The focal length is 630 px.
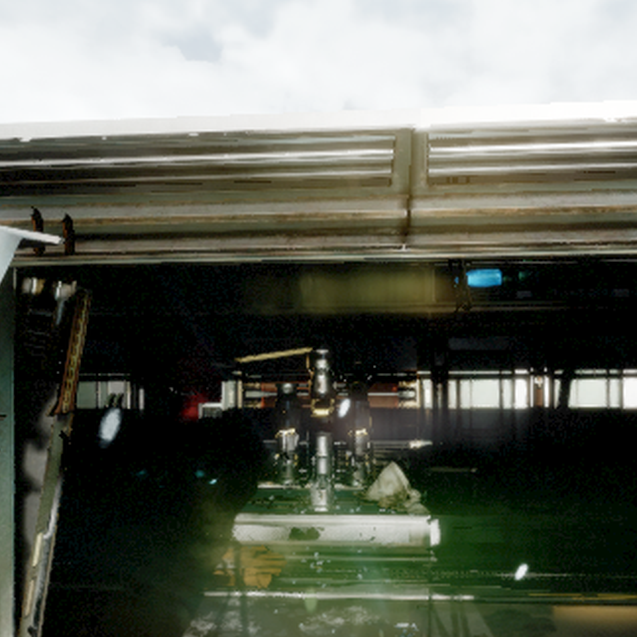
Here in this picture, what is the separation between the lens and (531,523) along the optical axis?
844 centimetres

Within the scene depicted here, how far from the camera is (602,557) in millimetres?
7901

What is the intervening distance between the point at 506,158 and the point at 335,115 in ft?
7.10

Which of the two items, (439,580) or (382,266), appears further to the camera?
(382,266)

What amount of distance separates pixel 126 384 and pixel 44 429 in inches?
351

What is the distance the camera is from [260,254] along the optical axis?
295 cm

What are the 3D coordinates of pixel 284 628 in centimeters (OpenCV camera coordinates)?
(-32, 314, 631)

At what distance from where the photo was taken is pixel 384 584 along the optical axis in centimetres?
725

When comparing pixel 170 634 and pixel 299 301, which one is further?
pixel 299 301

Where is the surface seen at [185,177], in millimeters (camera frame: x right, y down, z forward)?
(-942, -1024, 4827)

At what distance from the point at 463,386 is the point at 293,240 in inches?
322

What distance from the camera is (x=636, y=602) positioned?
640cm

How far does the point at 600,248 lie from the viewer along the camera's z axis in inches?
104

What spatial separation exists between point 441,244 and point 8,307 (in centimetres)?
199

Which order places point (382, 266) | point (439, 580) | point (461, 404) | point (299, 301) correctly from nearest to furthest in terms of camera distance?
point (439, 580)
point (382, 266)
point (299, 301)
point (461, 404)

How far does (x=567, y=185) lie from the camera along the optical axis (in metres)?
3.06

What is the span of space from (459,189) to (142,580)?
6.54m

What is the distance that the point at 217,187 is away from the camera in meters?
7.64

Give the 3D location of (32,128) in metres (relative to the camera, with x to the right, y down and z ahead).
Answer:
(-2.65, -1.78, 6.41)

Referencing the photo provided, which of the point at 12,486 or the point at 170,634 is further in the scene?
the point at 170,634

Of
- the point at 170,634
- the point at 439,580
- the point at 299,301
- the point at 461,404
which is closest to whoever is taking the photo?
the point at 170,634

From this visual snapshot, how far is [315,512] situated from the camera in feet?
30.4

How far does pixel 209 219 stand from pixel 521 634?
5100 millimetres
